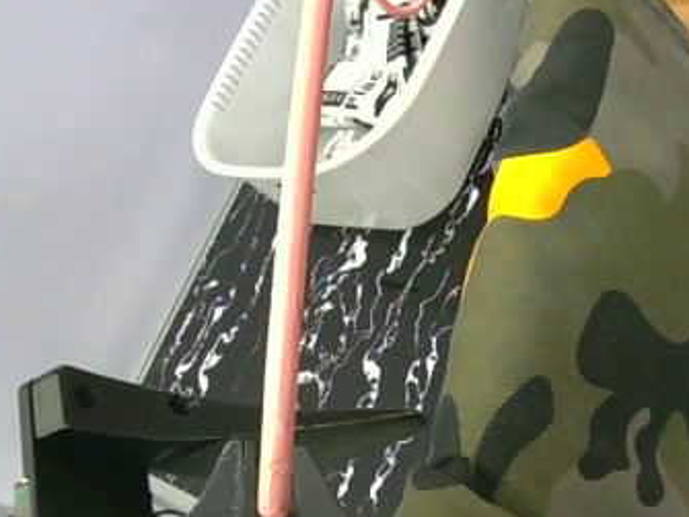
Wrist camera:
**Question:** Can you tell how far the spot at pixel [626, 355] is from the camera (millimeters)? Roughly is fine. Tell me briefly.
**Answer:** Looks like 222 millimetres.

**Question:** Order the spot at pixel [336, 398] and the spot at pixel [488, 363] by distance to the camera: which is closest? Tell me briefly.
**Answer:** The spot at pixel [488, 363].

**Question:** Is it the case that the spot at pixel [408, 149] lies farther from the camera than the spot at pixel [107, 174]? Reply YES or NO.
**Answer:** NO.

**Question:** What's the distance to the spot at pixel [186, 7] from the camera position (millimeters)? Roughly is fine. Tell me briefly.
**Answer:** About 1040 millimetres from the camera.

**Question:** Can you tell how far the spot at pixel [511, 441] is from the camera (millimeters)? Roughly is fine. Tell me briefly.
**Answer:** Roughly 192 millimetres from the viewpoint.

**Question:** Estimate the true distance between the spot at pixel [511, 441] and the spot at pixel [107, 174]. Use millimeters. Roughly is fine. Answer in a sentence.
**Answer:** They're about 866 millimetres apart.

